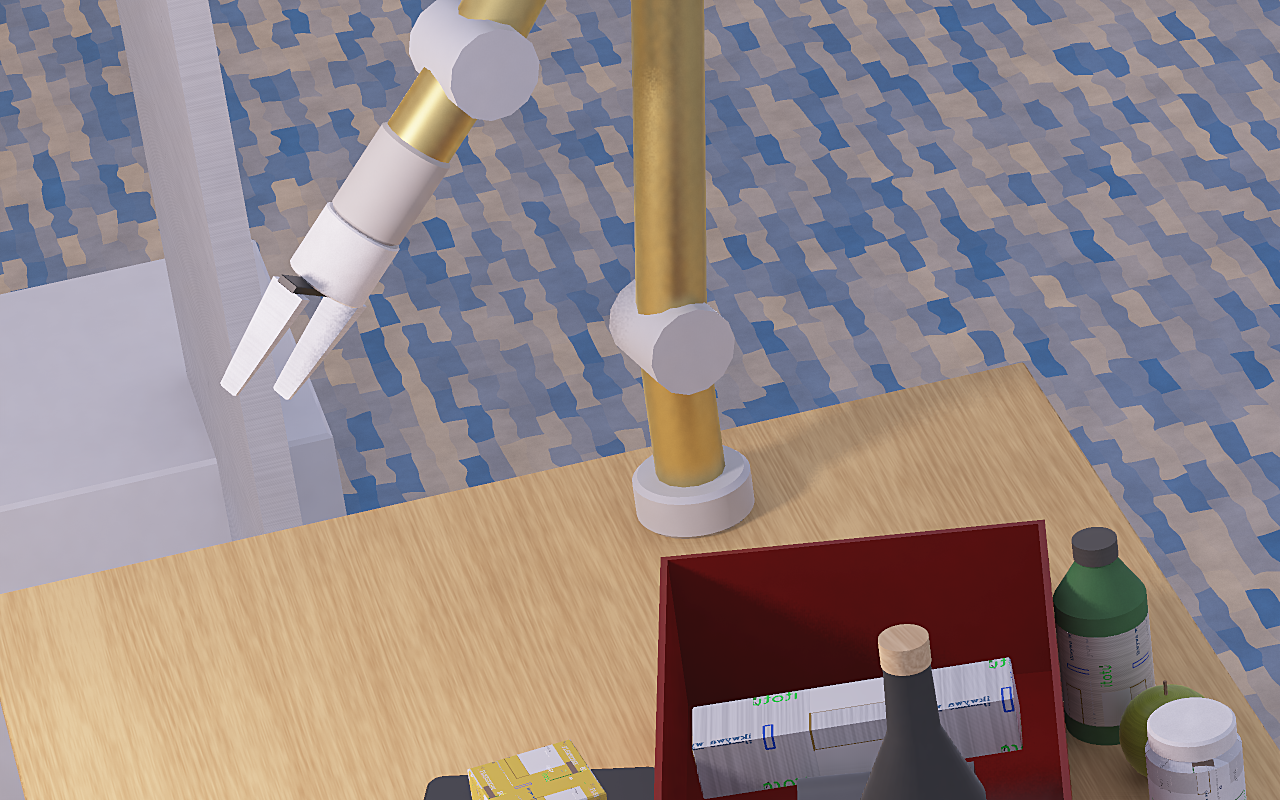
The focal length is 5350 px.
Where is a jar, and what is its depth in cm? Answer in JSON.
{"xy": [1194, 752], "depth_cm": 336.2}
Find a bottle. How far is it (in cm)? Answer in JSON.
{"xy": [1101, 637], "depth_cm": 351.8}
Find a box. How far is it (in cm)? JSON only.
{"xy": [843, 728], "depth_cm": 339.5}
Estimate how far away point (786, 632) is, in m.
3.632
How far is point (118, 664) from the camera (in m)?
3.810
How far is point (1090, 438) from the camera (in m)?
5.303
